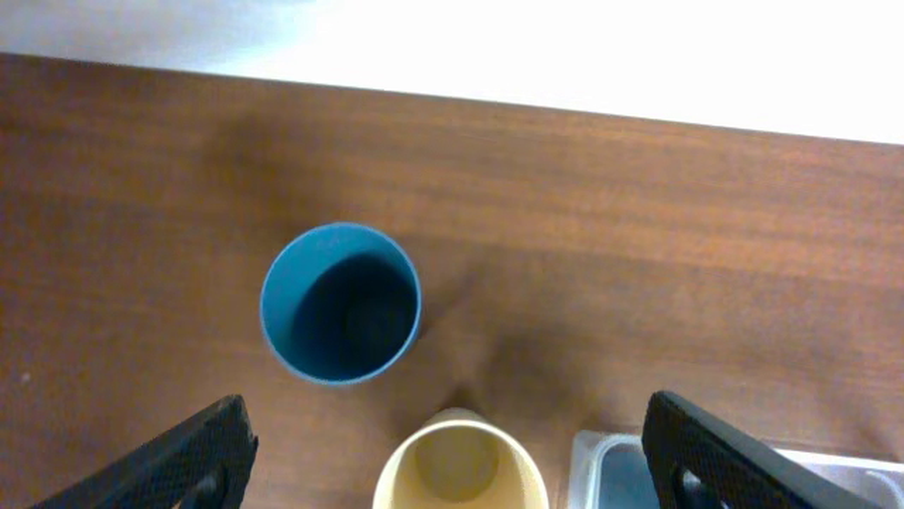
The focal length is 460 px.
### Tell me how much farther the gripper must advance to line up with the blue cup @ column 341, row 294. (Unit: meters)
Approximately 0.260 meters

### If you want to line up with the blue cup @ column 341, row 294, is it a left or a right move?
Left

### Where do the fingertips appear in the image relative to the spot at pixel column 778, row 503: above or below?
Above

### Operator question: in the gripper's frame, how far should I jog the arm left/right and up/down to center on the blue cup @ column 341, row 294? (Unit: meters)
Left: 0.094 meters / down: 0.126 meters

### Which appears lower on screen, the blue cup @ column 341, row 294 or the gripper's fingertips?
The gripper's fingertips

